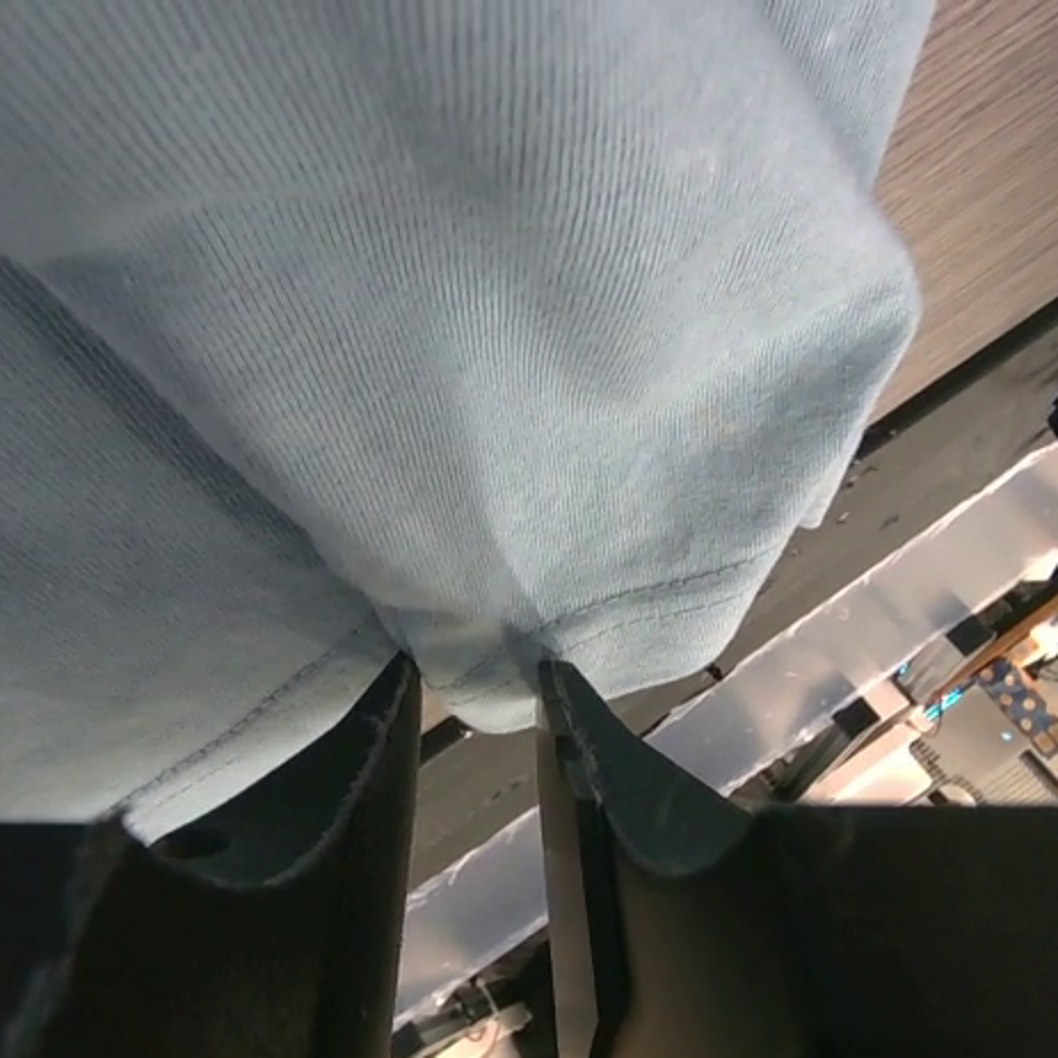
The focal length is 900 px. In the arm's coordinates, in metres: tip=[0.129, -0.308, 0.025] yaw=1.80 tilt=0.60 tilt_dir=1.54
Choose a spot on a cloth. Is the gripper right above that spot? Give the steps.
Cloth: at (243, 348)
Where the gripper would land: (482, 663)
Gap right in the picture ≈ -0.021 m
Gap up in the picture ≈ 0.080 m
Picture right, in the arm's axes = (cos(yaw), sin(yaw)) = (cos(1.80), sin(1.80)) = (-0.227, 0.974)
Picture up, in the arm's axes = (-sin(yaw), cos(yaw)) = (-0.974, -0.227)
Move = gap right × picture right + gap up × picture up = -0.021 × (-0.227, 0.974) + 0.080 × (-0.974, -0.227) = (-0.073, -0.039) m
Goal = tip + move = (0.129, -0.308) + (-0.073, -0.039) = (0.056, -0.347) m
Distance to move = √((-0.073)² + (-0.039)²) = 0.083 m
Lined up (within 0.02 m)? 0.083 ≥ 0.02, so no
